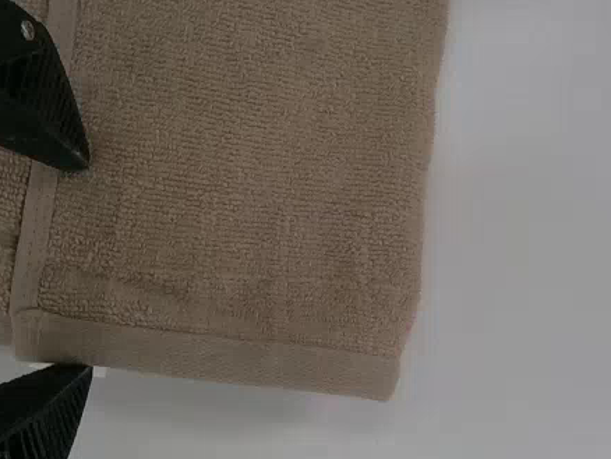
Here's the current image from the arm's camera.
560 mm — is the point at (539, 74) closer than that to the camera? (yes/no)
Yes
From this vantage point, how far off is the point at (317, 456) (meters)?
About 0.241 m
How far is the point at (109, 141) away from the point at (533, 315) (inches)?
About 8.7 in
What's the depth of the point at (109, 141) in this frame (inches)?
About 8.0 in
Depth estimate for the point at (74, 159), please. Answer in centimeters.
About 17.2 cm
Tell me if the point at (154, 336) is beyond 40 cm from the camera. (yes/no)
No
